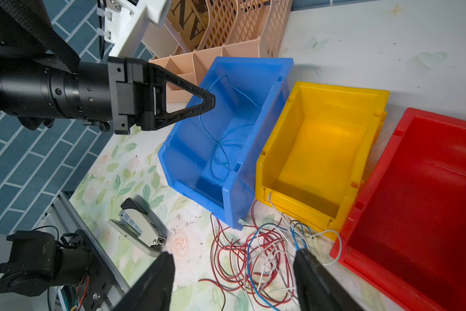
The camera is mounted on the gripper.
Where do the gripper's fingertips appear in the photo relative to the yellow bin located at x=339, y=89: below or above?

below

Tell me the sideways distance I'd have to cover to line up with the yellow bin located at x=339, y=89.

15.2 centimeters right

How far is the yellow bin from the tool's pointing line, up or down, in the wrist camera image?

4.3 centimeters up

